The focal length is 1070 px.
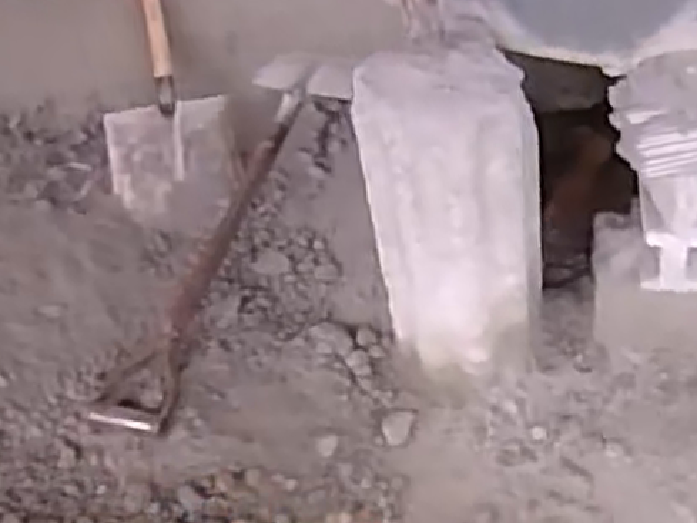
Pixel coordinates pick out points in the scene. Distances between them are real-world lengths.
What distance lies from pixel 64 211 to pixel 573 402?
3.061ft

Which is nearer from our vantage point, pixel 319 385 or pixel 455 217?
pixel 455 217

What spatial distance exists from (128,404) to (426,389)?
44.0 cm

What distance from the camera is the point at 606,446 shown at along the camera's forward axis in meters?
1.527

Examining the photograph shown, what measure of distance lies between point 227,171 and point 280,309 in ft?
1.100

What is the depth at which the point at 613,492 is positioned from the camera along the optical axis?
1488mm

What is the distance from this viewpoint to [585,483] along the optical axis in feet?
4.939

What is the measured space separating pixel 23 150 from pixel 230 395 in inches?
30.15

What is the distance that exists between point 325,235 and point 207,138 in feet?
1.040

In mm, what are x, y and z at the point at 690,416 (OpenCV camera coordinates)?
(501, 228, 1535)

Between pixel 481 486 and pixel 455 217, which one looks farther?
pixel 481 486

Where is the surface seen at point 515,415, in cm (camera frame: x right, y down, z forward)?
(24.9, 22.8, 158.1)

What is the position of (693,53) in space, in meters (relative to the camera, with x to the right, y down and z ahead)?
(0.418, -0.252, 1.249)

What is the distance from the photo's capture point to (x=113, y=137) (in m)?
1.986

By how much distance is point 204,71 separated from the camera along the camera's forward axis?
222.1 cm

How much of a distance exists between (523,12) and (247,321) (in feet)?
2.442

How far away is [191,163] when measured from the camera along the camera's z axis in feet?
6.637

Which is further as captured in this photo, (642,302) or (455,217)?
(642,302)

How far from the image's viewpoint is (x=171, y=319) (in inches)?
69.28

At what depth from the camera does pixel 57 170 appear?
79.86 inches

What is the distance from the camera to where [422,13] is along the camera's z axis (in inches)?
47.49
